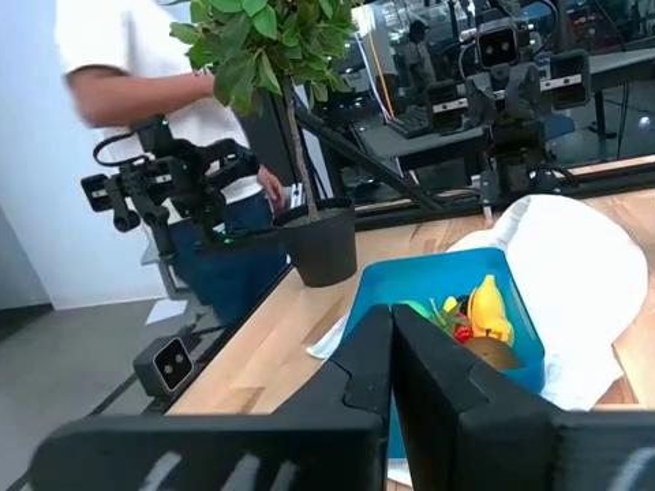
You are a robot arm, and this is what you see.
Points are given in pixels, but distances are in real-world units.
The distance separating pixel (319, 86) and pixel (502, 22) is roughly 233 millimeters.
Seen from the camera, pixel (319, 86) lies at a depth of 535 millimeters.
The distance between the lens and pixel (541, 82) is 505 millimeters.
Ranking pixel (180, 207) and pixel (512, 53) by depth, the farther comes out as pixel (180, 207).
The distance from the camera to pixel (292, 247) is 606 millimeters.
A string stretched from pixel (94, 289) to pixel (512, 53) would measure 3632 millimeters.
Of the pair pixel (502, 22) and pixel (94, 289), the one farther out is pixel (94, 289).
